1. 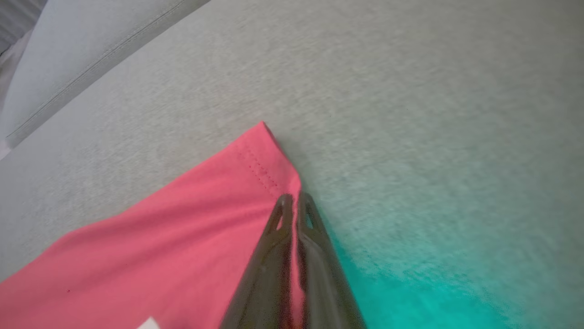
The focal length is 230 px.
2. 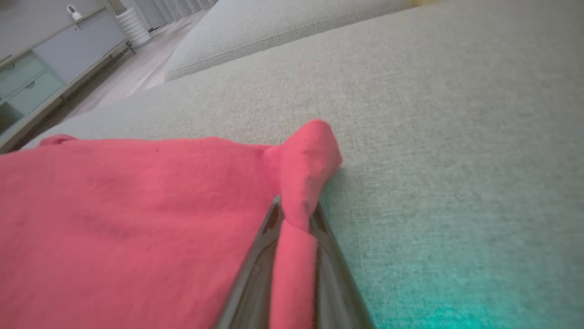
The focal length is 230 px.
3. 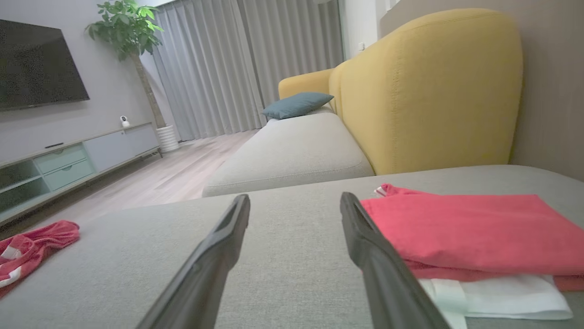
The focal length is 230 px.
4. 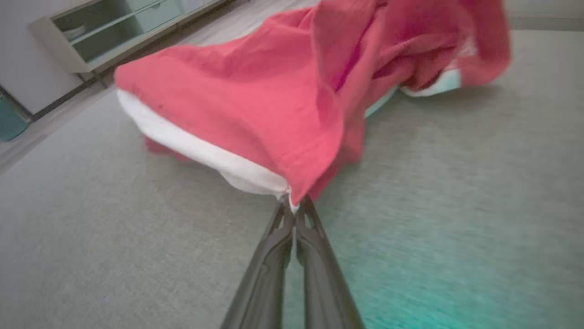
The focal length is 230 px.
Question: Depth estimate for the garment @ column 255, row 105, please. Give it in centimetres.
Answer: 14.8cm

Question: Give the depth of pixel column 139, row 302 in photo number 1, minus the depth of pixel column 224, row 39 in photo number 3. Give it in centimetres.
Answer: -352.1cm

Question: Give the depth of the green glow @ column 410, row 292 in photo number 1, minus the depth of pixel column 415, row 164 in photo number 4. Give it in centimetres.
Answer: -4.8cm

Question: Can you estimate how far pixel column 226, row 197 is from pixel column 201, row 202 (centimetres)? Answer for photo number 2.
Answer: 1.0cm

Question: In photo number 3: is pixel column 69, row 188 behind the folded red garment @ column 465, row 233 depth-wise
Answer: yep

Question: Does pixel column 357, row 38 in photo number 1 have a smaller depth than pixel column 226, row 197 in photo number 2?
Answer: nope

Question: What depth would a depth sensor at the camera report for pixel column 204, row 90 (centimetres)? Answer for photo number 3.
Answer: 389.2cm

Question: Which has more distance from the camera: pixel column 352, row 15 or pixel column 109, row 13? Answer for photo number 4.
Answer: pixel column 109, row 13

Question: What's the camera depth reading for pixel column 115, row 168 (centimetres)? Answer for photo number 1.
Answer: 14.2cm

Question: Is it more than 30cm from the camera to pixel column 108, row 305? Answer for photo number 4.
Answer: nope

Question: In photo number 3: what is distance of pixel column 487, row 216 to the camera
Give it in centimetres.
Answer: 23.1cm

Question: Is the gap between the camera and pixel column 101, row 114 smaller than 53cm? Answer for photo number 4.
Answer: yep

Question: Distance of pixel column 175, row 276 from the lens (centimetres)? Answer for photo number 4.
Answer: 11.6cm

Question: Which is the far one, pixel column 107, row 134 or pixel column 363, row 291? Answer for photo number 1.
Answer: pixel column 107, row 134

